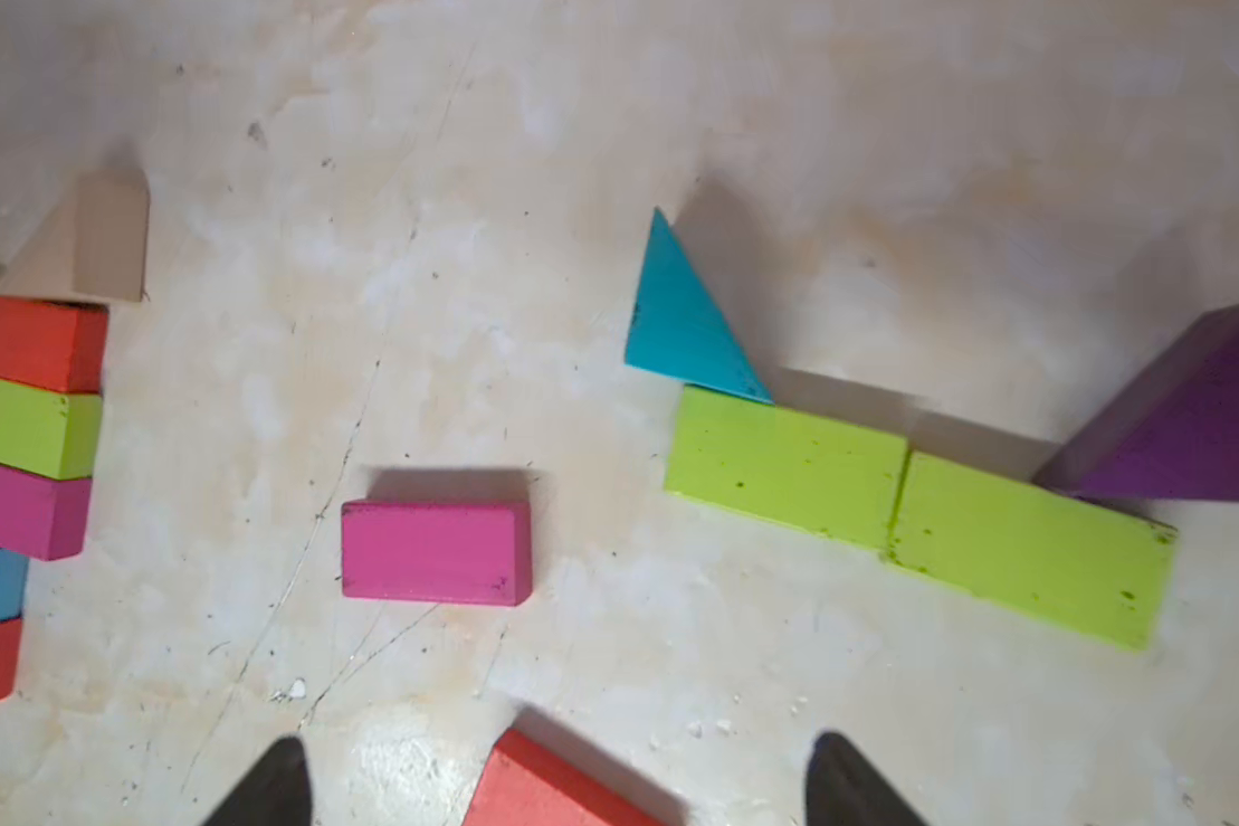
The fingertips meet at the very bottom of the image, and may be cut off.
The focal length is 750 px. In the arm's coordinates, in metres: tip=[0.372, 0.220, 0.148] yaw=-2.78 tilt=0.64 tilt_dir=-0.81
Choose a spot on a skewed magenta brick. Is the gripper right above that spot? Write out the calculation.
Skewed magenta brick: at (420, 552)
Spot straight below the gripper: (680, 600)
Gap right in the image ≈ -0.079 m
Gap up in the image ≈ 0.012 m
Image right, in the arm's axes = (cos(yaw), sin(yaw)) = (cos(-2.78), sin(-2.78)) = (-0.935, -0.354)
Image up, in the arm's axes = (-sin(yaw), cos(yaw)) = (0.354, -0.935)
Move = gap right * image right + gap up * image up = -0.079 * (-0.935, -0.354) + 0.012 * (0.354, -0.935) = (0.078, 0.017) m
Goal = tip + move = (0.372, 0.220) + (0.078, 0.017) = (0.450, 0.237) m
Length of the move = sqrt(0.078^2 + 0.017^2) = 0.080 m
Lined up (within 0.02 m)? 0.080 >= 0.02, so no
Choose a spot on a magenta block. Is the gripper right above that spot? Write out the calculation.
Magenta block: at (17, 510)
Spot straight below the gripper: (680, 600)
Gap right in the image ≈ -0.248 m
Gap up in the image ≈ 0.019 m
Image right, in the arm's axes = (cos(yaw), sin(yaw)) = (cos(-2.78), sin(-2.78)) = (-0.935, -0.354)
Image up, in the arm's axes = (-sin(yaw), cos(yaw)) = (0.354, -0.935)
Move = gap right * image right + gap up * image up = -0.248 * (-0.935, -0.354) + 0.019 * (0.354, -0.935) = (0.239, 0.070) m
Goal = tip + move = (0.372, 0.220) + (0.239, 0.070) = (0.611, 0.290) m
Length of the move = sqrt(0.239^2 + 0.070^2) = 0.249 m
Lined up (within 0.02 m)? 0.249 >= 0.02, so no
